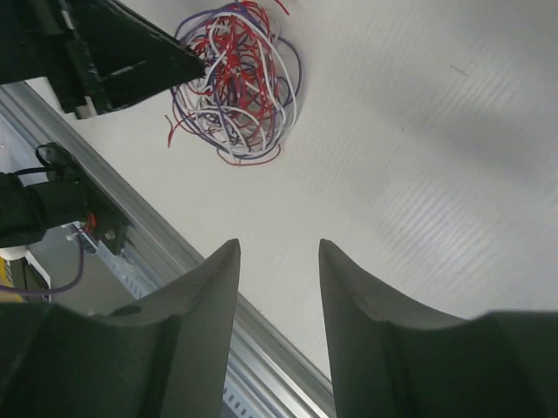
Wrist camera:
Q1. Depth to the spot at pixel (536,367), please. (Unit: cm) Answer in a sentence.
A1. Along the camera's viewing axis, the spot at pixel (536,367) is 3.0 cm out.

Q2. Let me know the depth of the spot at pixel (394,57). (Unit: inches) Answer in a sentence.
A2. The camera sees the spot at pixel (394,57) at a depth of 8.5 in.

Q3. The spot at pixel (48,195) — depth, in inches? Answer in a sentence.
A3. From the lens, the spot at pixel (48,195) is about 16.9 in away.

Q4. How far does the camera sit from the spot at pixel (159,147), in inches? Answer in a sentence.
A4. From where the picture was taken, the spot at pixel (159,147) is about 14.7 in away.

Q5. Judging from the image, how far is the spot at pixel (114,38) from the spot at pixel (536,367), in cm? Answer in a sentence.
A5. The 3D distance between the spot at pixel (114,38) and the spot at pixel (536,367) comes to 25.0 cm.

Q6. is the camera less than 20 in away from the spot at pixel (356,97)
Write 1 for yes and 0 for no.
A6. 1

